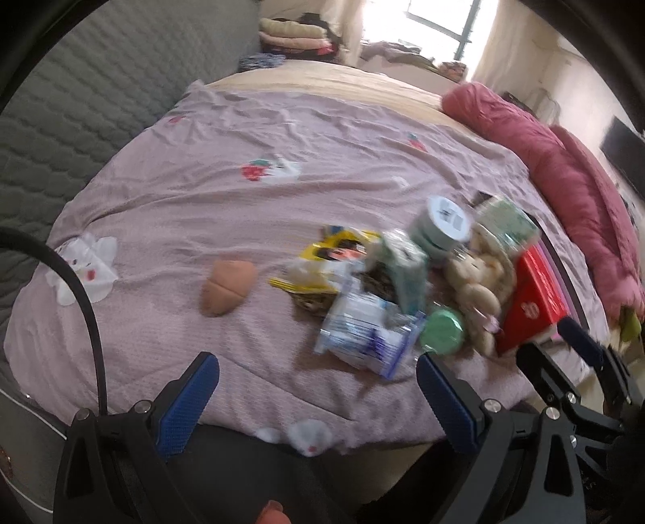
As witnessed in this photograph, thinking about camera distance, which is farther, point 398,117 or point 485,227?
point 398,117

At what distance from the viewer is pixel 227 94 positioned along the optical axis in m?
0.49

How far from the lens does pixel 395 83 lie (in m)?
1.16

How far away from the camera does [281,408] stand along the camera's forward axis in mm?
177

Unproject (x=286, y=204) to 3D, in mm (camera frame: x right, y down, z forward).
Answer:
(-40, -92, 288)

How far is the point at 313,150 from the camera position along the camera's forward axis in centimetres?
40.1

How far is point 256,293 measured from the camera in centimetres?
22.2

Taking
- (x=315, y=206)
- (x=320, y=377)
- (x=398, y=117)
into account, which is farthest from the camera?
(x=398, y=117)

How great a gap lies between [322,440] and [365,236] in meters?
0.19

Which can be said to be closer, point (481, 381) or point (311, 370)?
point (311, 370)

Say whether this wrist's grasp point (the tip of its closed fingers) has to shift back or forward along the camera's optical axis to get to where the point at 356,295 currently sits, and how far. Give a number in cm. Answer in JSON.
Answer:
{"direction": "forward", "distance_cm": 6.1}

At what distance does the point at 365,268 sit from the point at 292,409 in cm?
13.9

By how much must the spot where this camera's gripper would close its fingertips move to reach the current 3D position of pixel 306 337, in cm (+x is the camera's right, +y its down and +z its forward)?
(-1.0, 1.3, 7.7)

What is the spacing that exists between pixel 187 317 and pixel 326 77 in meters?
1.19

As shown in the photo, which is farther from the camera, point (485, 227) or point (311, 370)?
point (485, 227)

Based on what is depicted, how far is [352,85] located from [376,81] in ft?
1.35

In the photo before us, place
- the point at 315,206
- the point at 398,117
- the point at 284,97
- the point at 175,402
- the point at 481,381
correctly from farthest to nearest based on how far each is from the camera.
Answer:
1. the point at 398,117
2. the point at 284,97
3. the point at 315,206
4. the point at 481,381
5. the point at 175,402

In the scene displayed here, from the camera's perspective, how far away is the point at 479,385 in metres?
0.21

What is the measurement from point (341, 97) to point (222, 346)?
32.19 inches

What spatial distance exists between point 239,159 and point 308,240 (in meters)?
0.20

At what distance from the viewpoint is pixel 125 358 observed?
6.07 inches

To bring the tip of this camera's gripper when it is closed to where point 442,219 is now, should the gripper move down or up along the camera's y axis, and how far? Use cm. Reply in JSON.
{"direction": "up", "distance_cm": 8.7}

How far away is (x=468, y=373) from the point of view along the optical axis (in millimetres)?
217

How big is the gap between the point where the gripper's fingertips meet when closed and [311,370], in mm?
73

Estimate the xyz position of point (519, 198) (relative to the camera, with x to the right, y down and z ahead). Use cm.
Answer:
(55.2, -22.8, 48.9)

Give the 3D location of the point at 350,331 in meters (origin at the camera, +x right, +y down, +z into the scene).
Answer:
(0.022, 0.036, 0.173)

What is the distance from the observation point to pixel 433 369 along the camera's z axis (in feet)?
0.31
